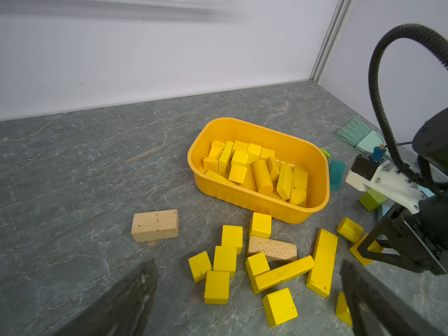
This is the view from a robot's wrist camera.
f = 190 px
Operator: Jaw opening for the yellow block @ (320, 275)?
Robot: 31 millimeters.
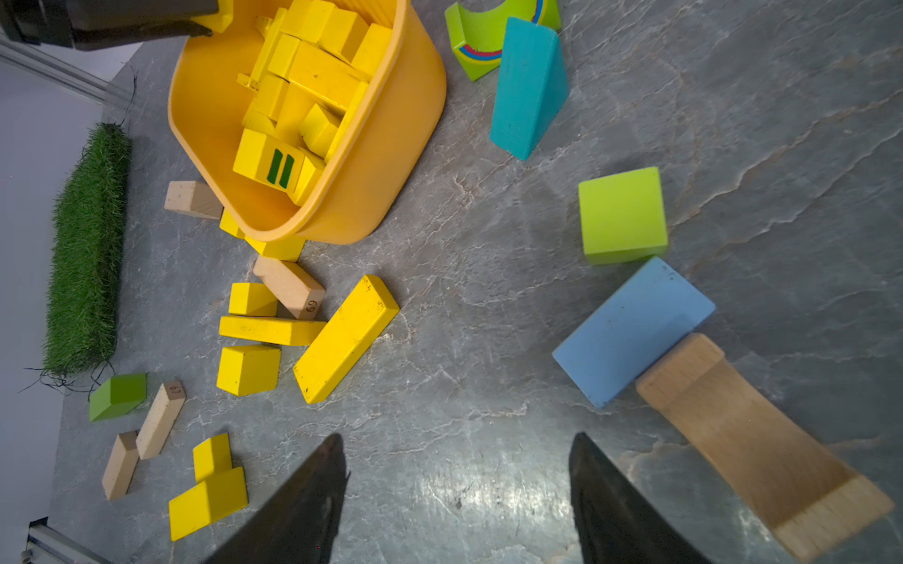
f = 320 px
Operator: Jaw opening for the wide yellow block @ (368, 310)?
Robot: 32 millimeters.
